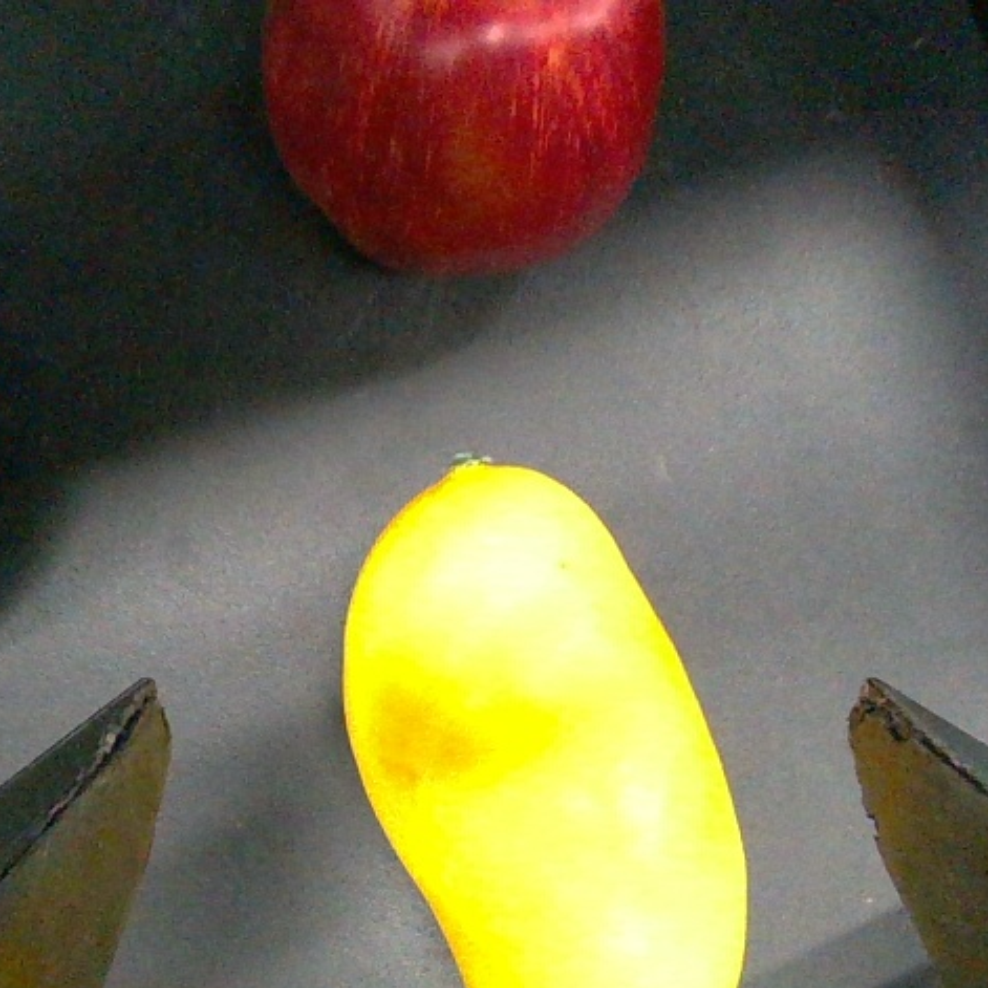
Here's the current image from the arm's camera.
You point straight at the apple @ column 466, row 108 after moving 0.2 centimetres left and 6.0 centimetres up.
The side offset from the fingertips to the mango @ column 540, row 695 works out to 0.9 centimetres right.
Counting only the direction the gripper points, the apple @ column 466, row 108 is ahead of the jaw tips by 6.1 centimetres.
The fingertips would draw level with the mango @ column 540, row 695 after a forward move of 1.9 centimetres.
